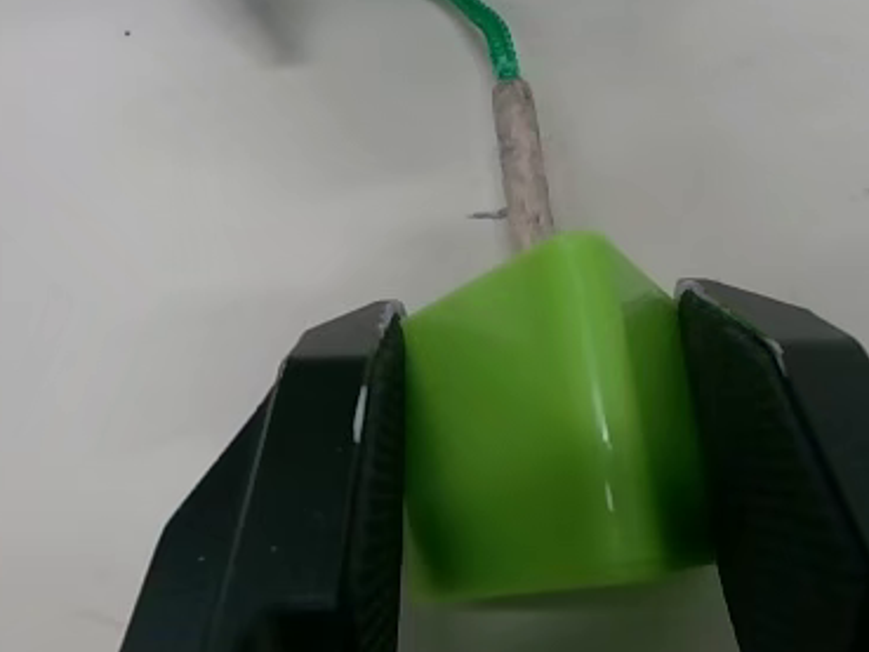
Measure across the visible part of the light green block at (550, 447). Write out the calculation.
Physical size ≈ 2.9 cm
Endpoints: (529, 251), (566, 592)
Size in pixels = √((566 − 529)² + (592 − 251)²) = 343 px
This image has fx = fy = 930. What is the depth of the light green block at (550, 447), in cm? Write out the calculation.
Depth = focal length × physical size ÷ size in pixels = 930 × 2.9 ÷ 343 = 7.9 cm
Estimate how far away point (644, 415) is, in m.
0.079
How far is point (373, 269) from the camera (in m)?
0.106
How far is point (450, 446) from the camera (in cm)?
8.6
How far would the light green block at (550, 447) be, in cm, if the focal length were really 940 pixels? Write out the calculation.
Depth = focal length × physical size ÷ size in pixels = 940 × 2.9 ÷ 343 = 7.9 cm
